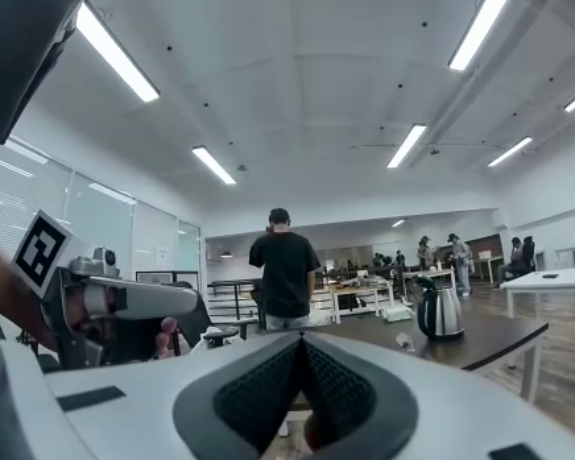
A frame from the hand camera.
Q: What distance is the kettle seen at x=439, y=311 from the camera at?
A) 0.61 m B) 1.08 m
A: A) 0.61 m
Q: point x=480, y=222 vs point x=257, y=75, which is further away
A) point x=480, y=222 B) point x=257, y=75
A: A) point x=480, y=222
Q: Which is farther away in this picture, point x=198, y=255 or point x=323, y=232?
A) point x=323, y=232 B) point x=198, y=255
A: A) point x=323, y=232
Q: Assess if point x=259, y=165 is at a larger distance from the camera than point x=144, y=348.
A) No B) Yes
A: B) Yes
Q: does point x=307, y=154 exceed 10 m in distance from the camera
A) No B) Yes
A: A) No
